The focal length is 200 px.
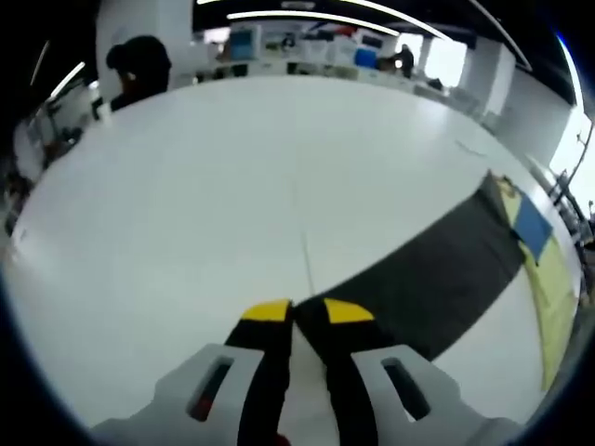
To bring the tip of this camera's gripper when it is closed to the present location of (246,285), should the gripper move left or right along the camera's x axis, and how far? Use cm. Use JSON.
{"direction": "left", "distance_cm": 3.6}

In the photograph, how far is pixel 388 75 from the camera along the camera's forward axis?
1.68m

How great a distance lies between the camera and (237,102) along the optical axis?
0.37m

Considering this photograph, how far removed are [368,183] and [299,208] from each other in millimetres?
85

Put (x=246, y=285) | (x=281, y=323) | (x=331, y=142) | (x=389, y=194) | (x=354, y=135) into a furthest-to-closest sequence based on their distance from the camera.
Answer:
(x=354, y=135), (x=331, y=142), (x=389, y=194), (x=246, y=285), (x=281, y=323)

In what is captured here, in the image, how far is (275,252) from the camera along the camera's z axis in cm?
14.2

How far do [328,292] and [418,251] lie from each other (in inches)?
3.51

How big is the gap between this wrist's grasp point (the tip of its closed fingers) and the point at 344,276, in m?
0.03

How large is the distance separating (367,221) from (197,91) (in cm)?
69.4

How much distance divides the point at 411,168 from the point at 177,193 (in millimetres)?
291

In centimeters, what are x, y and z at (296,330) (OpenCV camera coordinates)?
(-0.5, 6.6, 10.3)

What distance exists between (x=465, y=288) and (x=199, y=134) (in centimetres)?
39.5

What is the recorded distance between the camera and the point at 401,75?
1784mm

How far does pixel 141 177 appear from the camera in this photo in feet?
0.63

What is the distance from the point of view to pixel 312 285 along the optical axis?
12.7 centimetres

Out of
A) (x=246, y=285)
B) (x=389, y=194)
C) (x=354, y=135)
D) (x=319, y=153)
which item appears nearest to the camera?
(x=246, y=285)

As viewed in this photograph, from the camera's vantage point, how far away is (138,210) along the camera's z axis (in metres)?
0.15

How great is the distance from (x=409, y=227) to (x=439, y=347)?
0.368 ft

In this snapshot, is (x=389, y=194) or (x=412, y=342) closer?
(x=412, y=342)

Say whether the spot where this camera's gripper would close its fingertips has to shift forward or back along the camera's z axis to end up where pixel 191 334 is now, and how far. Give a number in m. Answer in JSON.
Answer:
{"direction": "back", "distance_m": 0.030}

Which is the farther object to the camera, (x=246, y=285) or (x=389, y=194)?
(x=389, y=194)

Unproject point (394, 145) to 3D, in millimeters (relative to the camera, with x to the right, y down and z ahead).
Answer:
(145, -118, 282)

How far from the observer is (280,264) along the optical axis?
136mm

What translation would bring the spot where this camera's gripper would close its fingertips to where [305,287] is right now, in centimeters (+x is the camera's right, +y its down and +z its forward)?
(0.3, -0.4, 0.1)

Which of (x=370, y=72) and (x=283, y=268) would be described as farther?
(x=370, y=72)

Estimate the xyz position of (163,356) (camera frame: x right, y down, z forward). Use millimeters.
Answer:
(-93, 90, 79)

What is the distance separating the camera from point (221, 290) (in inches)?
4.65
